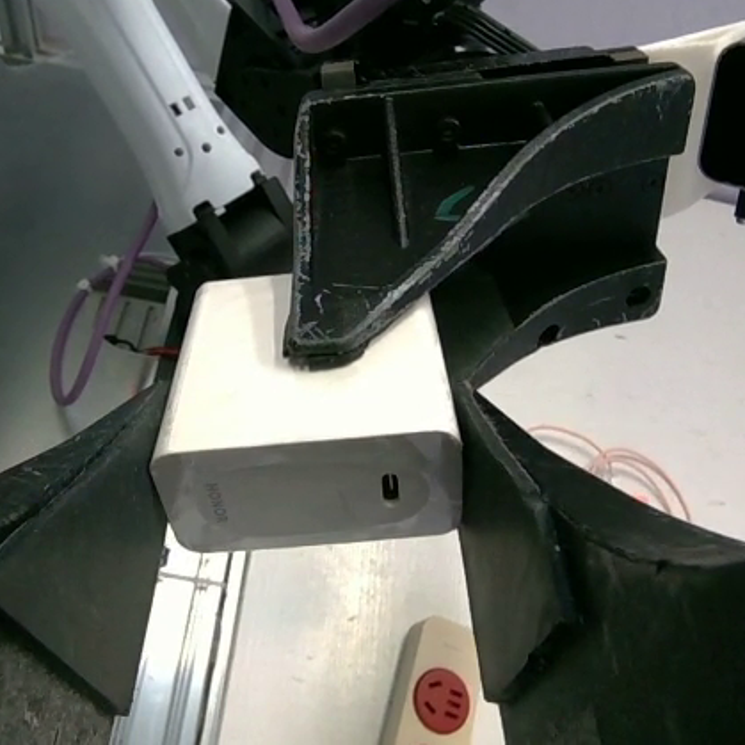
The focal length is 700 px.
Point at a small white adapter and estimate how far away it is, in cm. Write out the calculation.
Location: (278, 452)
Edge pixels: (164, 420), (451, 398)
Size in the image = √((451 - 164)² + (420 - 398)²) = 288 px
Actual size ≈ 5.2 cm
Depth = focal length · actual size / size in the image = 700 · 5.2 / 288 = 12.6 cm
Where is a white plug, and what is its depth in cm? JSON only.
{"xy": [436, 692], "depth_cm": 43.8}
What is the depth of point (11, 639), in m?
0.08
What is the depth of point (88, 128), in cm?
66.4
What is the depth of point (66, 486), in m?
0.09
